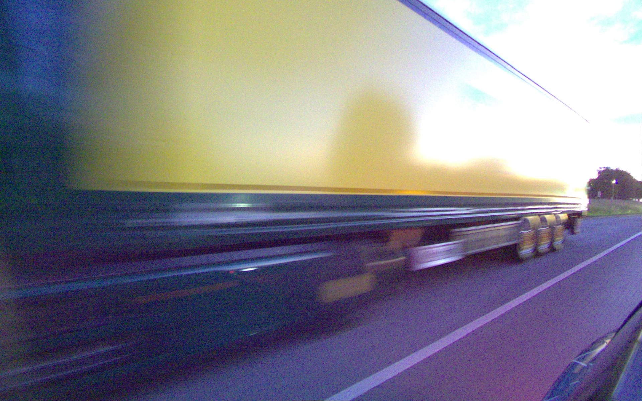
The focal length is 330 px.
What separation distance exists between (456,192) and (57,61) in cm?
482

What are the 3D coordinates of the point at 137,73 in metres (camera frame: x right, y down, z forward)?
(-1.20, -0.80, 2.22)

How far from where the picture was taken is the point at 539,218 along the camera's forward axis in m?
8.20

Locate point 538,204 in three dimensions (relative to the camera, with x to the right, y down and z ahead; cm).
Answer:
(516, 18, 772)

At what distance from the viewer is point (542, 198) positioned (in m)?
7.81

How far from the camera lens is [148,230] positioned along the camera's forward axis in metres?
2.28

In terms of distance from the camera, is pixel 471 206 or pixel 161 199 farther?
pixel 471 206

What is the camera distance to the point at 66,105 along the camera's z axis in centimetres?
201

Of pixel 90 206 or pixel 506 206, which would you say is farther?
pixel 506 206

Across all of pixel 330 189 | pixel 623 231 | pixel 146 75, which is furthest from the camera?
pixel 623 231

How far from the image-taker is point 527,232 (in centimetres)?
759

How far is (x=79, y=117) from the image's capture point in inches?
81.3

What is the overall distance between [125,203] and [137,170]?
23cm

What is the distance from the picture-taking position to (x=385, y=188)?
391 centimetres

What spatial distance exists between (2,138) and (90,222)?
2.03ft

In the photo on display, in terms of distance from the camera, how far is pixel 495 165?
19.8 feet

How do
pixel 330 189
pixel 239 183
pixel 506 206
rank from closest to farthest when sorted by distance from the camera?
1. pixel 239 183
2. pixel 330 189
3. pixel 506 206

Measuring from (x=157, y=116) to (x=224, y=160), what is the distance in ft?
1.82

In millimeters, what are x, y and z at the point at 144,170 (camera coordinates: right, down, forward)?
(-1181, -176, 2279)

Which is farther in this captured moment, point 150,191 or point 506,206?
point 506,206

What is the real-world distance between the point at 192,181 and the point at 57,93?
3.01ft

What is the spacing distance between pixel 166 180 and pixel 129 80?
68cm

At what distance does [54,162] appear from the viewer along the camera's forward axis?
2.00m
